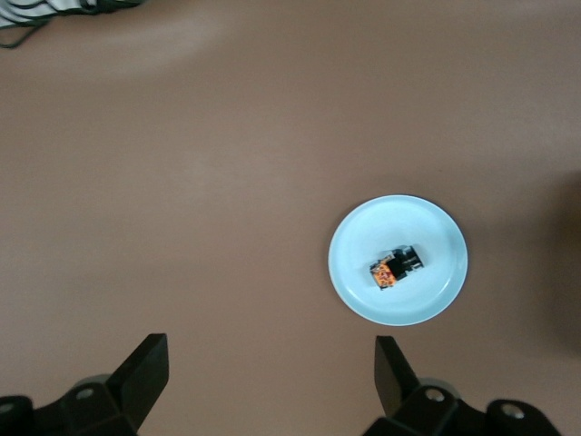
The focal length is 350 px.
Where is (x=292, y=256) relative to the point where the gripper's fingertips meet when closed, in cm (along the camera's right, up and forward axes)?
(1.0, 1.0, 36.9)

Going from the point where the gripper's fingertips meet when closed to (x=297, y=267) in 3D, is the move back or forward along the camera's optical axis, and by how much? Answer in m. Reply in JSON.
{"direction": "forward", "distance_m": 0.370}

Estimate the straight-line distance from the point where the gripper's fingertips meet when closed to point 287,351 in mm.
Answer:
416

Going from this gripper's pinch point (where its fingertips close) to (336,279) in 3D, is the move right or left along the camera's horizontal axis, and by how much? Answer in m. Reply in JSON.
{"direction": "right", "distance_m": 0.072}

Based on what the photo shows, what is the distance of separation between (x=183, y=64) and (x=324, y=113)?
225mm

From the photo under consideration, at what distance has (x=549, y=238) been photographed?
46.5cm

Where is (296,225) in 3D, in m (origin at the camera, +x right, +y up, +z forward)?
(0.005, -0.006, 0.525)

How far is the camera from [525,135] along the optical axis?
0.454 meters

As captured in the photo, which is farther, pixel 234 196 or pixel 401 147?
pixel 234 196

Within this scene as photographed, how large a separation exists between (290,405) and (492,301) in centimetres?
34.9

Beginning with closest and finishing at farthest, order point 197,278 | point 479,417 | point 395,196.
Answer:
point 479,417, point 395,196, point 197,278

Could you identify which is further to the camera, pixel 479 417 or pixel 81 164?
pixel 81 164

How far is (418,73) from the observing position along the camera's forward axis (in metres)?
0.467

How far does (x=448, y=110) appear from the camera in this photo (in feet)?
1.530

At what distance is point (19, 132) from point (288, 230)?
488 millimetres

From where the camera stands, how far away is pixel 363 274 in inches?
20.04

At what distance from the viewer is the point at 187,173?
545 millimetres

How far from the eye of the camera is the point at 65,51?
0.554 meters

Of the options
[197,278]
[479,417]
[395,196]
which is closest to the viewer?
[479,417]

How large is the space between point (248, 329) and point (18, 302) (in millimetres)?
438

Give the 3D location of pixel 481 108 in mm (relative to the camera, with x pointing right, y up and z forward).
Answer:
(247, 149, 459)

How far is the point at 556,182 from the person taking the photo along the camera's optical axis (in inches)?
17.88

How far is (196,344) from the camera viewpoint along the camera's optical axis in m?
0.583

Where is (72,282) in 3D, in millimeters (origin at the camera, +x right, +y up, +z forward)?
(-387, -105, 612)

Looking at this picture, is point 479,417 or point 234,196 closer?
point 479,417

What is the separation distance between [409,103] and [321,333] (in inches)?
14.09

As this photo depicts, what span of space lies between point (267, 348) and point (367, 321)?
0.165 metres
